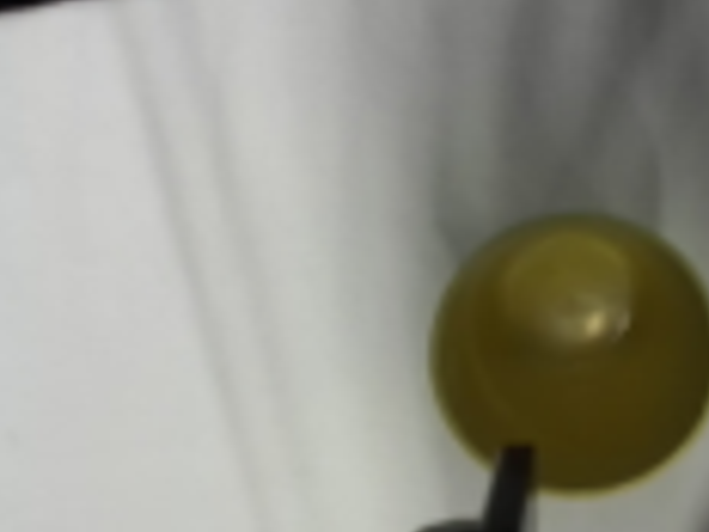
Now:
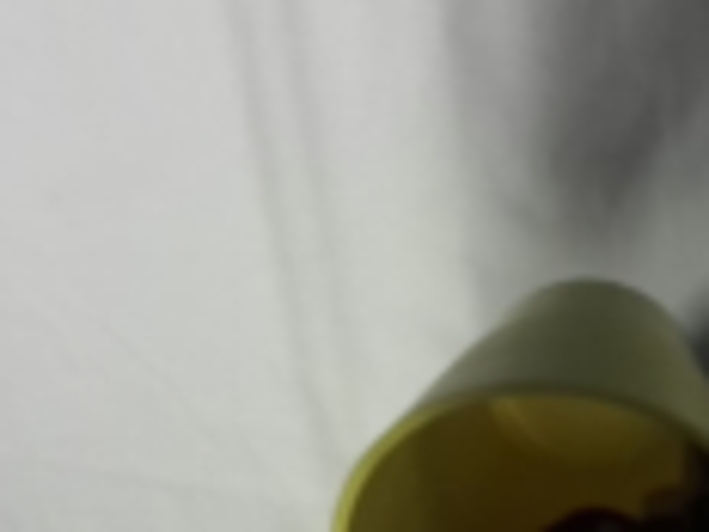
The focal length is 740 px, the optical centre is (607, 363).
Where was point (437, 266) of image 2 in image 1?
[440, 474]
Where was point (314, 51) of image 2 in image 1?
[289, 272]
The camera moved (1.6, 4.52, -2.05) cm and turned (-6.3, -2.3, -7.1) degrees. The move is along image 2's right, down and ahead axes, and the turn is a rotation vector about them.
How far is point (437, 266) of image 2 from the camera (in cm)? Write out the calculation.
In image 1: (440, 474)
Lens distortion: small
Corrected for the turn = (440, 474) rotated by (6.3, 2.3, 7.1) degrees = (465, 372)
Shift in y = 372 - 266 = 106 px
Pixels from centre = 372 - 363 = 9 px
Depth = (focal length * move down - pixels from centre * move ahead) / shift = (740 * 4.52 - 9 * (-2.05)) / 106 = (3344.8 - (-18.45)) / 106 = 3363.25 / 106 = 31.7 cm
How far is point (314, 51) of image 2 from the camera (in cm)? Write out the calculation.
In image 1: (289, 272)
Lens distortion: small
Corrected for the turn = (289, 272) rotated by (6.3, 2.3, 7.1) degrees = (336, 153)
Shift in y = 153 - 51 = 102 px
Pixels from centre = 153 - 363 = -210 px
Depth = (focal length * move down - pixels from centre * move ahead) / shift = (740 * 4.52 - (-210) * (-2.05)) / 102 = (3344.8 - 430.5) / 102 = 2914.3 / 102 = 28.6 cm
